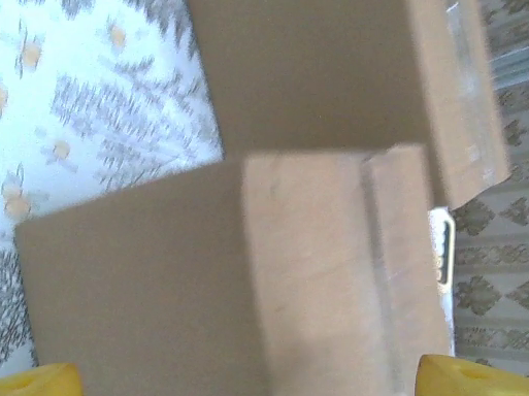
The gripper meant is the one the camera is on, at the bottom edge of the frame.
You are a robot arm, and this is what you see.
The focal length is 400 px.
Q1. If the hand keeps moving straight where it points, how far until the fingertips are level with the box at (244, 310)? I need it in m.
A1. 0.015 m

